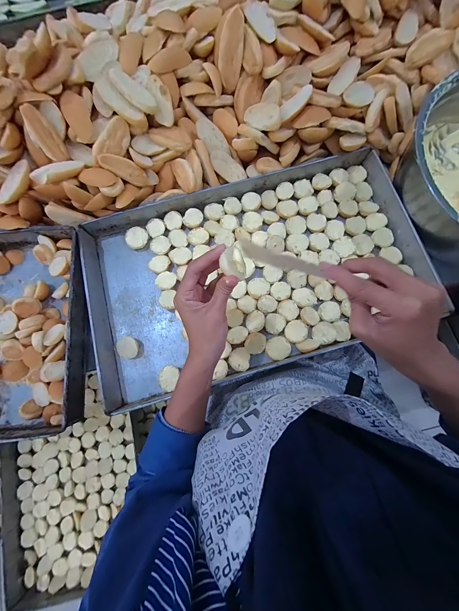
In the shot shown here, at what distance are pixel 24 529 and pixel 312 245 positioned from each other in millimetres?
1053

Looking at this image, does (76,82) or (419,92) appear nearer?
(76,82)

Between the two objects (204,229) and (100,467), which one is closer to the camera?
(204,229)

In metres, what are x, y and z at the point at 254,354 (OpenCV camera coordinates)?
(0.047, 0.093, 0.441)

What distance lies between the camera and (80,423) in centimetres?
69.6

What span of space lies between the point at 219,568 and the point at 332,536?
0.08 m

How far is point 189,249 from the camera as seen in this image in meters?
0.48

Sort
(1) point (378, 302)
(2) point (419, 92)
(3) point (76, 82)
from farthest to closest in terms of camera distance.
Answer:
1. (2) point (419, 92)
2. (3) point (76, 82)
3. (1) point (378, 302)

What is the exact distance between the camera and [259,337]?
428 mm

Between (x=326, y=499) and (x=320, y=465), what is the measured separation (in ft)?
0.07

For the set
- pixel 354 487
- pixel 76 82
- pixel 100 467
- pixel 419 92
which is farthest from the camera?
pixel 100 467

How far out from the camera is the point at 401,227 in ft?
1.50

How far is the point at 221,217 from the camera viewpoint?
49.2cm

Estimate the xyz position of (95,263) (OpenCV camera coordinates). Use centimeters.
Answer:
(-27.2, -8.6, 47.6)

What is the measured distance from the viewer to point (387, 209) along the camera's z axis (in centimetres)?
47.7

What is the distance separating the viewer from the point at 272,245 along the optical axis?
47.1cm

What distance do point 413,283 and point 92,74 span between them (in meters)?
0.60

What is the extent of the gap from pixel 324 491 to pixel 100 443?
2.407 ft

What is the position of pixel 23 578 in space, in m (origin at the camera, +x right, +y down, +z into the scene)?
(-0.541, 0.718, 0.615)

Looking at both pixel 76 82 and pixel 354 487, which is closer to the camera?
pixel 354 487

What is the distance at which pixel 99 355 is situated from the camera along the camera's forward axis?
407 millimetres

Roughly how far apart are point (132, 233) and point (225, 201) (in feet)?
0.68

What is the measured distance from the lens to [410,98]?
46.0 centimetres
